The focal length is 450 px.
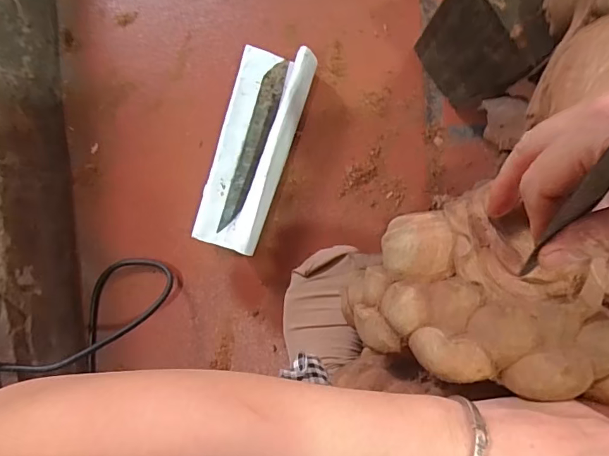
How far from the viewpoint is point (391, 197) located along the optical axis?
0.469 m

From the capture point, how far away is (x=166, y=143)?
517mm

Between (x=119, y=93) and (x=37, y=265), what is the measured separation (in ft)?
0.708

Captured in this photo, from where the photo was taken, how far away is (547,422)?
8.77 inches

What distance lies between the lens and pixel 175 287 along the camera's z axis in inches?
19.76

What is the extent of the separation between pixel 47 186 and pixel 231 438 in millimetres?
422

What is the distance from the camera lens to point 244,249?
45.2cm

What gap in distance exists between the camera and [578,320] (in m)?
0.239

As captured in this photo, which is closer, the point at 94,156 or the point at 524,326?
the point at 524,326

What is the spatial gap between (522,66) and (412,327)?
0.695 ft

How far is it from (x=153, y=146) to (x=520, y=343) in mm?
429

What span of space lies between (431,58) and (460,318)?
29.1cm

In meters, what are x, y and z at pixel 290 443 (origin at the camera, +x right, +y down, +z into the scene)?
(-0.006, 0.094, 0.197)

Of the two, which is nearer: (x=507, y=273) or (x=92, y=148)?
(x=507, y=273)

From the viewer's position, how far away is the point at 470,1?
13.61 inches

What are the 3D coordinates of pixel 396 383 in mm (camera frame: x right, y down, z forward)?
(63, 106, 310)

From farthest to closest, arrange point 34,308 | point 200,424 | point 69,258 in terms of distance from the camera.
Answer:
point 69,258 > point 34,308 > point 200,424

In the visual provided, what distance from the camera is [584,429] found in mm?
217

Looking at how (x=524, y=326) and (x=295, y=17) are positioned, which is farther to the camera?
(x=295, y=17)

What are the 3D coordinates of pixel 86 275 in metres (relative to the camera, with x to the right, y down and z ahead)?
(-0.254, 0.056, 0.526)

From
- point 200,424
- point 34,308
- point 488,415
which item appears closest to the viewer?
point 200,424

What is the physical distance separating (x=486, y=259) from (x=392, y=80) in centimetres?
27.3

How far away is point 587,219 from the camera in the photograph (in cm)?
19.7
